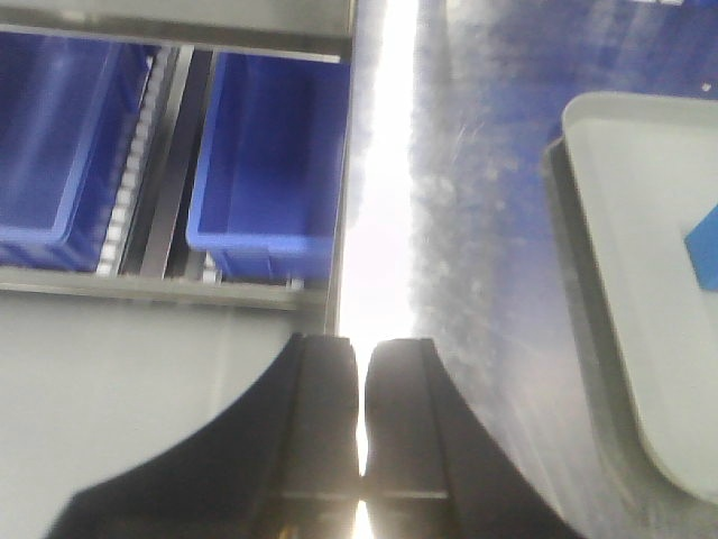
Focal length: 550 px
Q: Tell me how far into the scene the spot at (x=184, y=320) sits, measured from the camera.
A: around 106.4 cm
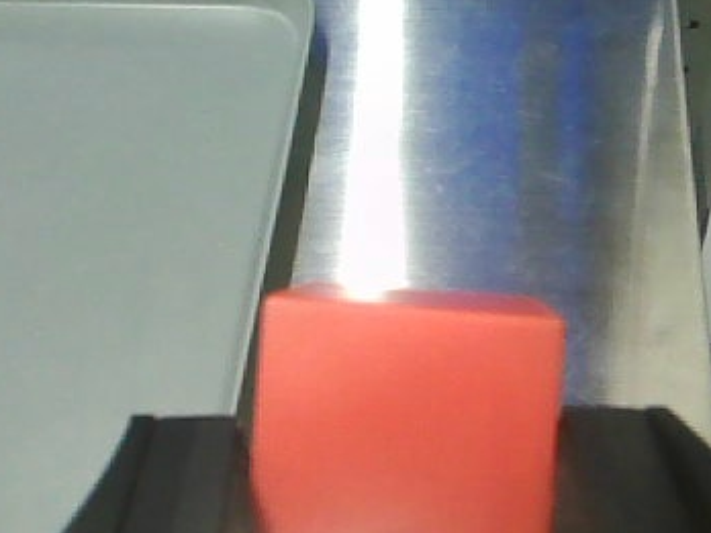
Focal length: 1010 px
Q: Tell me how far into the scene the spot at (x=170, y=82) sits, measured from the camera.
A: around 38.3 cm
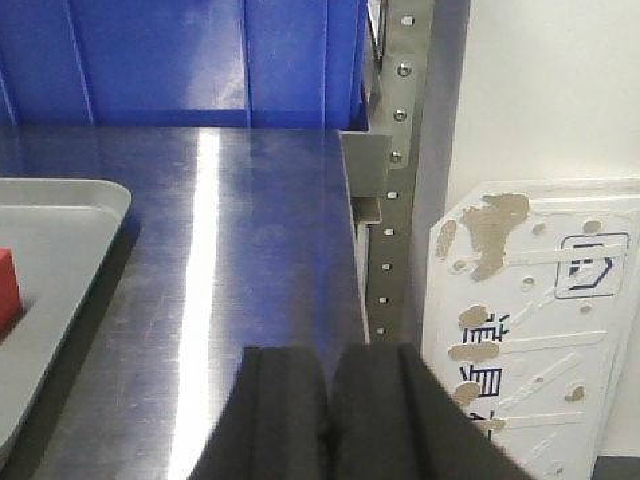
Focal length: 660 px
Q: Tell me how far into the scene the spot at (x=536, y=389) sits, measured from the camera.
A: around 95.4 cm
